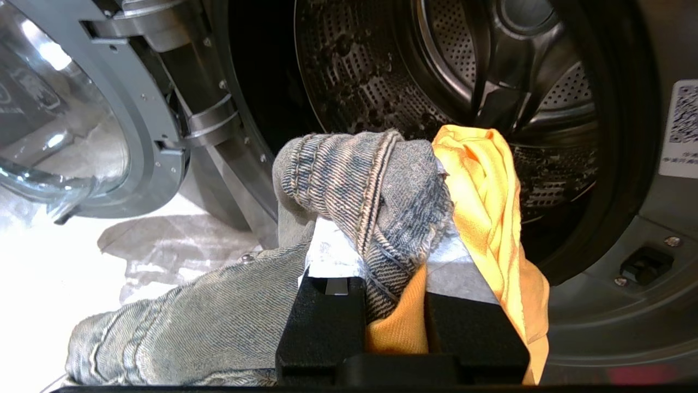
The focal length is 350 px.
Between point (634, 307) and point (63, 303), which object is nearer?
point (634, 307)

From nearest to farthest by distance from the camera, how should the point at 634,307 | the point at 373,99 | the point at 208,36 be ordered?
1. the point at 634,307
2. the point at 208,36
3. the point at 373,99

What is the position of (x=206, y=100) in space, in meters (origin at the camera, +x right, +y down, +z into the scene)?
(-0.187, -0.124, 0.447)

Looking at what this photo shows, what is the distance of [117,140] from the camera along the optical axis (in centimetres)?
45.9

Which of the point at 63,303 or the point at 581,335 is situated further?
the point at 63,303

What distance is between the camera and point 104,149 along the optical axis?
0.48m

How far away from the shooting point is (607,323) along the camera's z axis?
1.030ft

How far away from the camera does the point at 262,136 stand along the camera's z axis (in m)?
0.47

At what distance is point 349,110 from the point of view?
63.8cm

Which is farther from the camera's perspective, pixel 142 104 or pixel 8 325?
pixel 8 325

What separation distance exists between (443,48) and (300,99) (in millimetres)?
440

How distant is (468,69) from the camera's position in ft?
2.58

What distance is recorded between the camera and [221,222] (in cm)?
100.8

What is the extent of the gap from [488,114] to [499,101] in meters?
0.04

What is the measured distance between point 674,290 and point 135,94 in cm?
53.0

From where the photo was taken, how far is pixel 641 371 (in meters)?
0.28

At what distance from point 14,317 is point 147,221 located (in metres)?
0.38

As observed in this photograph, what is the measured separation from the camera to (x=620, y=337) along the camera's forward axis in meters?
0.30

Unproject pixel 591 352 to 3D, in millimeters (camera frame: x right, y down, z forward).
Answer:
(225, 147, 327)

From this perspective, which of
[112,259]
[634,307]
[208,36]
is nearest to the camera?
[634,307]

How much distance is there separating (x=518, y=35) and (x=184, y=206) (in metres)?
0.97

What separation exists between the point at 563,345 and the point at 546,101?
1.799 ft

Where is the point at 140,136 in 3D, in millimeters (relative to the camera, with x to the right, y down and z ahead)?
(-269, -77, 442)
